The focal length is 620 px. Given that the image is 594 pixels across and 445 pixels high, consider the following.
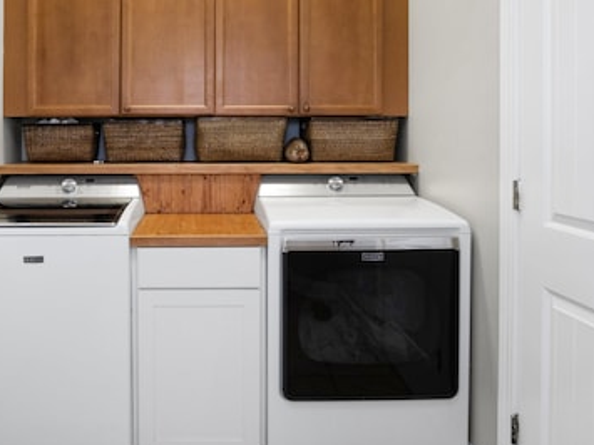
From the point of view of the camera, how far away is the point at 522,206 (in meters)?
1.85

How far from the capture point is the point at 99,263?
2.03m

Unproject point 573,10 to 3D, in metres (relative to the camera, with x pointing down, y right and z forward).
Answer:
(-0.52, 0.68, 1.58)

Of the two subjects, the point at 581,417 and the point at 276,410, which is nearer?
the point at 581,417

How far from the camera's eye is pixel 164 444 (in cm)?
214

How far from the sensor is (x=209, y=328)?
84.1 inches

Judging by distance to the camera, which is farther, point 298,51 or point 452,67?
point 298,51

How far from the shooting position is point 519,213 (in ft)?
6.13

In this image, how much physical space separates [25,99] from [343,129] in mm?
1411

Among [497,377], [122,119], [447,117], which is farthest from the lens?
[122,119]

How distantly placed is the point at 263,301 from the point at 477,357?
0.76 m

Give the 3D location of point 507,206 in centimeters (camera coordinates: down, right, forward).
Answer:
(-5, 62, 190)

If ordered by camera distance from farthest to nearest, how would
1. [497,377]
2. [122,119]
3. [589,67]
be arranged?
[122,119]
[497,377]
[589,67]

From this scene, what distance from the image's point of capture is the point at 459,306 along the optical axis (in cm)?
219

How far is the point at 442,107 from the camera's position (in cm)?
241

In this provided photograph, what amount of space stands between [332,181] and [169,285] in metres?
0.97

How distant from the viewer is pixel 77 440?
2066mm

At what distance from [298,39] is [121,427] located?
174cm

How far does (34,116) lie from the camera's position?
2.62m

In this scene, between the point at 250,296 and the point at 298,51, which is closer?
the point at 250,296

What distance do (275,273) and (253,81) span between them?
1.01m

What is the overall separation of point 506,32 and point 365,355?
3.64 ft

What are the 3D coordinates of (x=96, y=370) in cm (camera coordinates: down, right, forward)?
(50, -68, 205)
